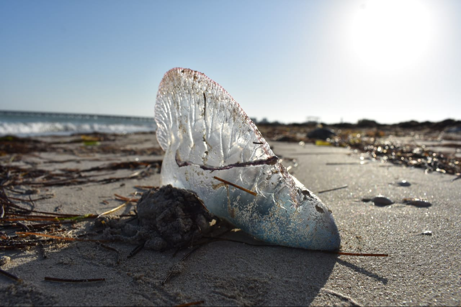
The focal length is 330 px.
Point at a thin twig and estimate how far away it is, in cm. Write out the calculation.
Position in the image: (72, 280)
Opposite edges: (44, 279), (105, 280)
Apparent size = √((105 − 44)² + (280 − 279)²) = 61 px
Real size ≈ 3.7 cm
Depth = focal length × real size / apparent size = 330 × 3.7 / 61 = 20.0 cm
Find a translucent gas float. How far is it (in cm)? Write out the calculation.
Position in the image: (233, 165)
Opposite edges: (159, 86), (319, 249)
Apparent size = √((319 − 159)² + (249 − 86)²) = 228 px
Real size ≈ 17.6 cm
Depth = focal length × real size / apparent size = 330 × 17.6 / 228 = 25.5 cm
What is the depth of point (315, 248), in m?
0.243
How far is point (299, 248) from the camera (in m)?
0.245
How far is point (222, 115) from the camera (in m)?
0.257
